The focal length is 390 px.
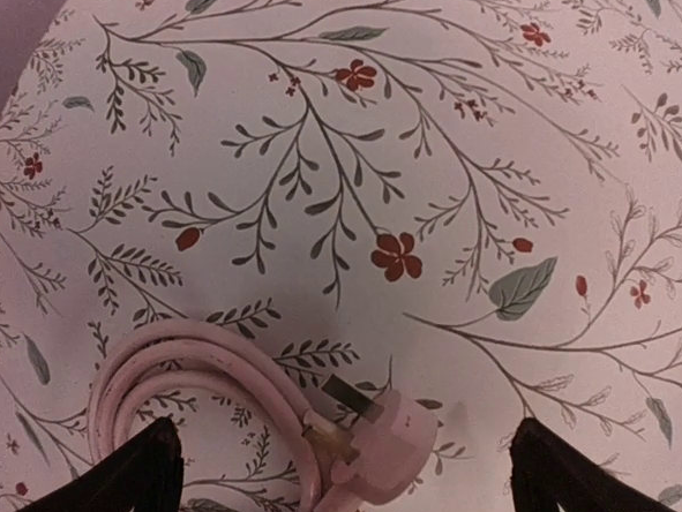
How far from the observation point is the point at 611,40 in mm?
149

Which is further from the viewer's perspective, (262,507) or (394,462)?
(262,507)

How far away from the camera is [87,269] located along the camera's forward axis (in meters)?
0.145

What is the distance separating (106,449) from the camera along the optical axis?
136 millimetres

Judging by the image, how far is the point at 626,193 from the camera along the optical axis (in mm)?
140

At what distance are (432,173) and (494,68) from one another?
0.195ft

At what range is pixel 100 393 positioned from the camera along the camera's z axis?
139mm

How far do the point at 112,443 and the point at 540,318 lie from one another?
7.18 inches

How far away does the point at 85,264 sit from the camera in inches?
5.73

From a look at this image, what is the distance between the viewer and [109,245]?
0.146 meters

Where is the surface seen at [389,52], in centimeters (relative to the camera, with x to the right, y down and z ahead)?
(2.0, -8.6, 15.1)

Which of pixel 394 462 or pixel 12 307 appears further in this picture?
pixel 12 307

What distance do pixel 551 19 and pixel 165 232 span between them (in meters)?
0.204

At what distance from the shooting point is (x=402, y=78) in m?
0.149

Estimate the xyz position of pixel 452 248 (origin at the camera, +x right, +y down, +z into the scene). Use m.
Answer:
(0.041, -0.003, 0.141)

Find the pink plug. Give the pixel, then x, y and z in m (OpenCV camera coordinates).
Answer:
(384, 439), at (0.012, 0.052, 0.103)

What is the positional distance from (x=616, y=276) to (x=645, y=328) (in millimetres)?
29

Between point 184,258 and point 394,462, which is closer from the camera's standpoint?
point 394,462
